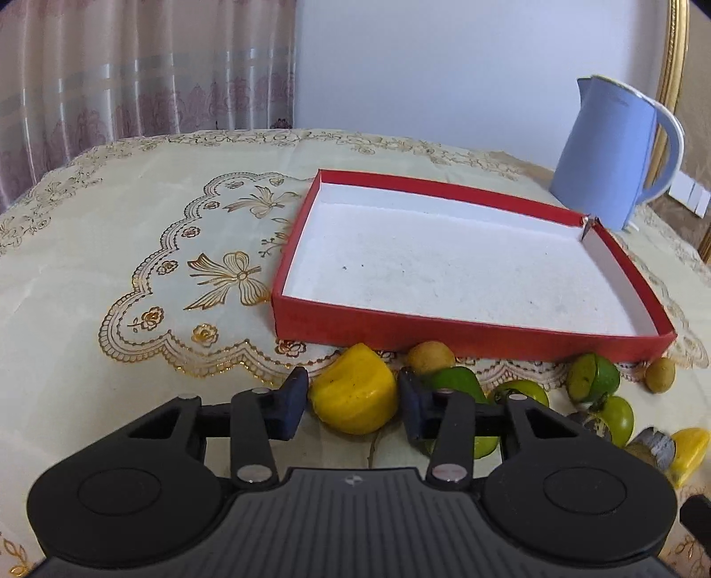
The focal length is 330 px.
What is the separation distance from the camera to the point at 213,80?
2.631 ft

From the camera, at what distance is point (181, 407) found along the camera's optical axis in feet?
0.270

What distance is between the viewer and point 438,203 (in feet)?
1.030

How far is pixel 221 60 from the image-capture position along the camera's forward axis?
79.2 cm

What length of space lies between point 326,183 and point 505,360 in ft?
0.736

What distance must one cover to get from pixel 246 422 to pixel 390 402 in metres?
0.082

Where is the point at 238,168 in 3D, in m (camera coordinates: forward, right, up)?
(0.377, -0.143, 0.159)

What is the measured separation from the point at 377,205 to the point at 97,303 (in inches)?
10.32

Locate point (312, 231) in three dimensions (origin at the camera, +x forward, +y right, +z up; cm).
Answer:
(27.3, -3.4, 5.3)

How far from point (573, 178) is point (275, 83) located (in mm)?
1097

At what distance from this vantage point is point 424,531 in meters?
0.046

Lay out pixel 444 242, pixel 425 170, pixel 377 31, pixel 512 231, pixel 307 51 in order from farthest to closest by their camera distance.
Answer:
pixel 307 51, pixel 377 31, pixel 425 170, pixel 512 231, pixel 444 242

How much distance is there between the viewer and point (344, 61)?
0.971 metres

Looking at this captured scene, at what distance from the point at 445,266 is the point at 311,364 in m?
0.138

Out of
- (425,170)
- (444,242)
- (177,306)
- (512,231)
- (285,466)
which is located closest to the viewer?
(285,466)

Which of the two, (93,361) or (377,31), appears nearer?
(93,361)

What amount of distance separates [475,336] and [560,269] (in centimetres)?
17.5

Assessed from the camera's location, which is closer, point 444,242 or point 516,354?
point 516,354

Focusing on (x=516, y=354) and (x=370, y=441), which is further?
(x=516, y=354)

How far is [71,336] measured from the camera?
6.43 inches

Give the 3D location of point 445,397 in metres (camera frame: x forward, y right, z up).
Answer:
(0.097, 0.028, -0.031)

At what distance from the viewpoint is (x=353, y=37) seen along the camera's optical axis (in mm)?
903

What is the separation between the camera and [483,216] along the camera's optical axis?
1.040 feet
